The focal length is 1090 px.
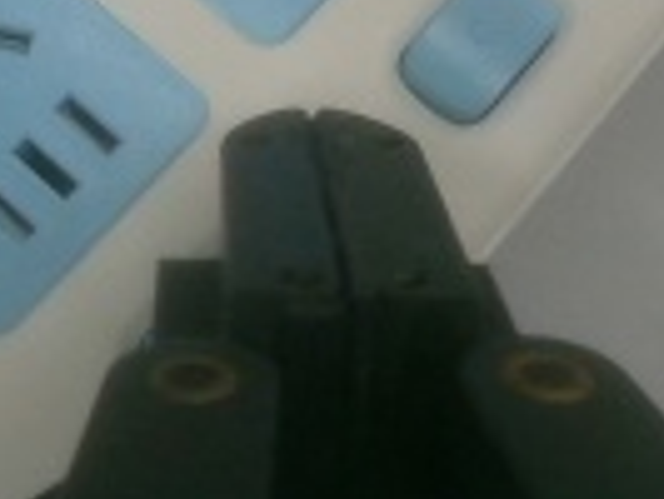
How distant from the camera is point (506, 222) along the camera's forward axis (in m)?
0.118

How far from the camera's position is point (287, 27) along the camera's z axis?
11.7cm

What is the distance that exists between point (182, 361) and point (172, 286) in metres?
0.014

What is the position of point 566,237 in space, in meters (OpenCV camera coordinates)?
(0.031, -0.002, 0.149)

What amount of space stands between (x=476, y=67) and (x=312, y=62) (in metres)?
0.018

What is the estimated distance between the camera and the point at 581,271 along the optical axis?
5.84 inches

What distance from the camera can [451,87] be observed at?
0.387 feet

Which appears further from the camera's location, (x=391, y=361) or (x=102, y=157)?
(x=102, y=157)

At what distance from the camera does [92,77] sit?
11.3 cm

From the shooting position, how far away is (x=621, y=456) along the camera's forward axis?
0.221 feet

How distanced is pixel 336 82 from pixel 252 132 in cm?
1.1

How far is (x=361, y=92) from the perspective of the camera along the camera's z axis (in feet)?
0.385

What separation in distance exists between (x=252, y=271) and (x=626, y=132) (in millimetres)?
89

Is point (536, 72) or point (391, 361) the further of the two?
point (536, 72)

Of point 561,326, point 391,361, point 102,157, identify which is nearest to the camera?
point 391,361

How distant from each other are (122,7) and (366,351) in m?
0.056

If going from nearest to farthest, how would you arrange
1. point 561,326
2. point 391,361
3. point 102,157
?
point 391,361 → point 102,157 → point 561,326

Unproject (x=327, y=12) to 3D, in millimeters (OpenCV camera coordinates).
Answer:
(-1, -26, 118)

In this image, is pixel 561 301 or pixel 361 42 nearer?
pixel 361 42

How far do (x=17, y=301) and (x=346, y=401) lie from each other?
44 millimetres

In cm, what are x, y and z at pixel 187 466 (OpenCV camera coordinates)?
(-0.9, 1.2, 6.4)

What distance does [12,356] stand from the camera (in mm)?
108

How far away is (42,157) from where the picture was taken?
111 mm
